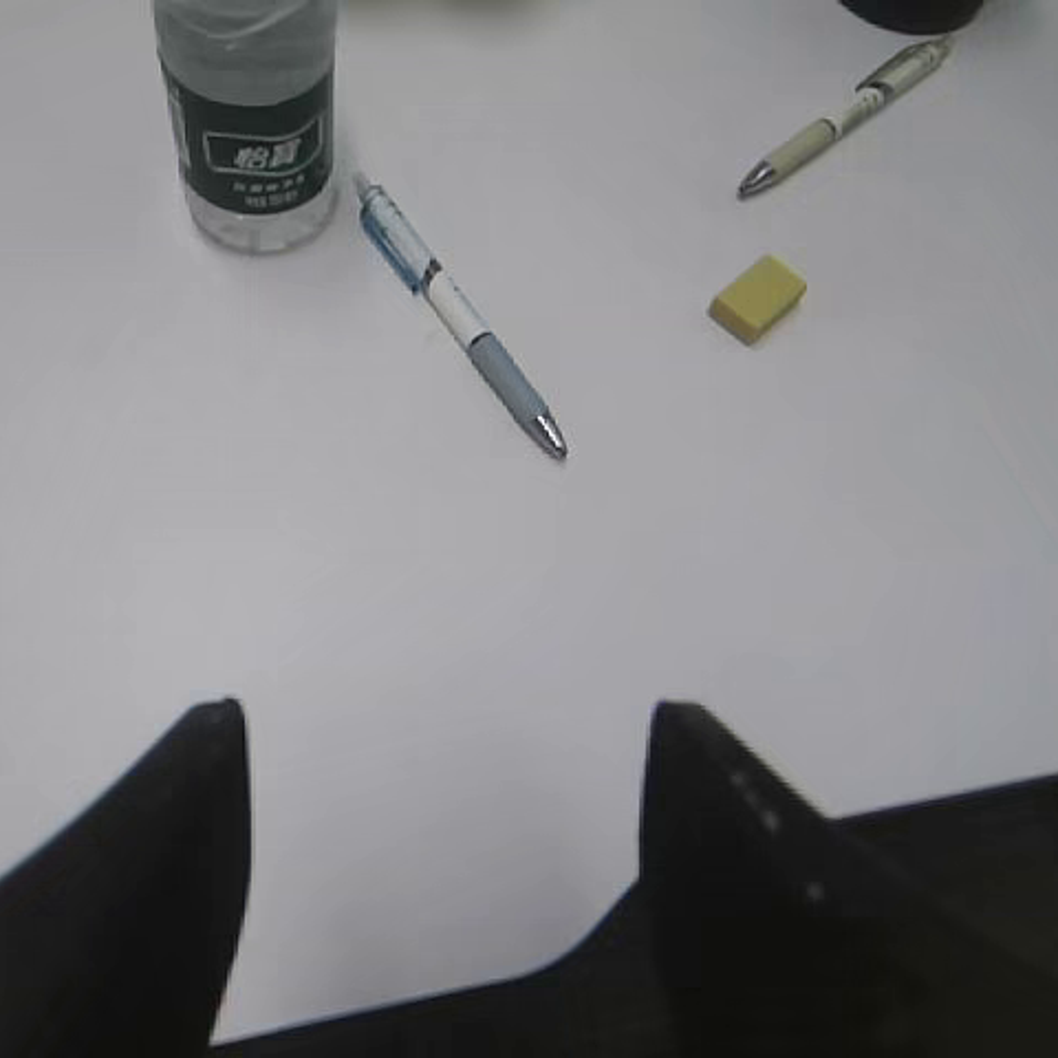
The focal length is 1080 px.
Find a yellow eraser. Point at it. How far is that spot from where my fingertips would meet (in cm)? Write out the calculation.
Where the fingertips would meet: pixel (444, 810), depth ≈ 12.0 cm
Yellow eraser: pixel (768, 287), depth ≈ 41.9 cm
Forward = object depth - fingertip depth = 41.9 - 12.0 = 29.9 cm
Right of the fingertips ≈ 13.1 cm
Down from the fingertips ≈ -11.3 cm
Straight-line distance = √(forward² + right² + down²) = √(29.9² + 13.1² + (-11.3)²) = 34.5 cm
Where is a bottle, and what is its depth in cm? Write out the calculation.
Location: (250, 65)
Edges: (175, 126), (331, 126)
Size in the image = 331 - 175 = 156 px
Actual size ≈ 5.2 cm
Distance from the camera = focal length × actual size / size in the image = 1080 × 5.2 / 156 = 36.0 cm
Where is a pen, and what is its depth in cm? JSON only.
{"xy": [386, 225], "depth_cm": 42.5}
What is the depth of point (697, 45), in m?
0.50
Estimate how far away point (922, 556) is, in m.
0.38
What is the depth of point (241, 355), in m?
0.40
